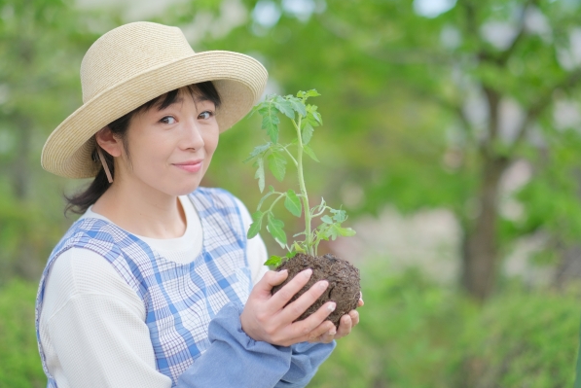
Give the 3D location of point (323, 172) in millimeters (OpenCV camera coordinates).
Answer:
(546, -353, 9936)

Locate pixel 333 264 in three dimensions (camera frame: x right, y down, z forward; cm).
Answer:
(10, 17, 146)

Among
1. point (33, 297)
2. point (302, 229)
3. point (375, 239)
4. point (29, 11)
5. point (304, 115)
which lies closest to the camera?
point (304, 115)

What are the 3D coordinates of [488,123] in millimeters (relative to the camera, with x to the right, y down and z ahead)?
(1751, -629, 5333)

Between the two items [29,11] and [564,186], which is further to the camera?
[564,186]

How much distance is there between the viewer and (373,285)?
5.14 m

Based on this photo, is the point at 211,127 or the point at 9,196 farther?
the point at 9,196

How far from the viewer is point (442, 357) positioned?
369 cm

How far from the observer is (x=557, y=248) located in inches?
229

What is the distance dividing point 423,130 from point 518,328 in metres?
4.39

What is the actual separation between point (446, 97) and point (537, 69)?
0.89 m

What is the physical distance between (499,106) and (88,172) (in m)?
4.21

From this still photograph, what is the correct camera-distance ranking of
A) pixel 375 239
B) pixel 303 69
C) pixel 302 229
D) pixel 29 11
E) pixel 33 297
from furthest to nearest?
pixel 375 239 → pixel 302 229 → pixel 303 69 → pixel 29 11 → pixel 33 297

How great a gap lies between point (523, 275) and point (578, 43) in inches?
97.8

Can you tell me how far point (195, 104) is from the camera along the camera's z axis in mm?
1627

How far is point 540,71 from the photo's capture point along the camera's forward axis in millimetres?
4810

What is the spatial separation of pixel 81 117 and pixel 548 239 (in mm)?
5110

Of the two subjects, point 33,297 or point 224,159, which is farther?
point 224,159

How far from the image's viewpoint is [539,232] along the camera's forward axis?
5.80m

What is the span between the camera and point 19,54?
4713 mm

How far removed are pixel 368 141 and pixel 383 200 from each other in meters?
2.31

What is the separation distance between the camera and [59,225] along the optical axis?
6047mm

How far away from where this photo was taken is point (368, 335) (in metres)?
3.92
